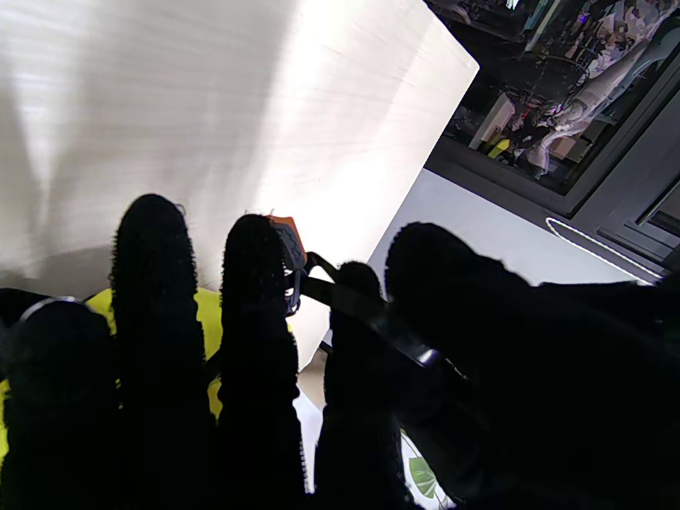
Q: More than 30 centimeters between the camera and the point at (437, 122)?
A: Yes.
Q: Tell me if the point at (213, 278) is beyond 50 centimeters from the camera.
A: No.
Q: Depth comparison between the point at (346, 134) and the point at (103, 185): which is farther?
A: point at (346, 134)
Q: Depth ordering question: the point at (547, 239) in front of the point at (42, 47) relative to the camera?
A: No.
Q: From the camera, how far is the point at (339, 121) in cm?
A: 27.2
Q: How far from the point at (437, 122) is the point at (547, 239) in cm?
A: 53.0
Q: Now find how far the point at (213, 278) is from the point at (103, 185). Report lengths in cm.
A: 11.0
